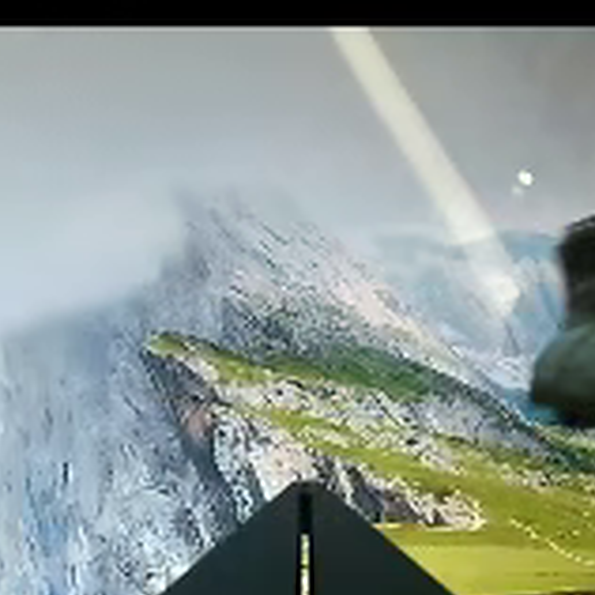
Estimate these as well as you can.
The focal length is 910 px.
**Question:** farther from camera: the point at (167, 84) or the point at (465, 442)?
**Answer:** The point at (167, 84).

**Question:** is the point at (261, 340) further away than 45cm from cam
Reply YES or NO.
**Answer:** YES.

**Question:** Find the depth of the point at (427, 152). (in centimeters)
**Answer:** About 75.5cm.

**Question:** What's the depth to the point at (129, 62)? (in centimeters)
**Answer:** About 73.2cm.

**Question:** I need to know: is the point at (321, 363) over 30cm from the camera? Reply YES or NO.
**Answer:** YES.

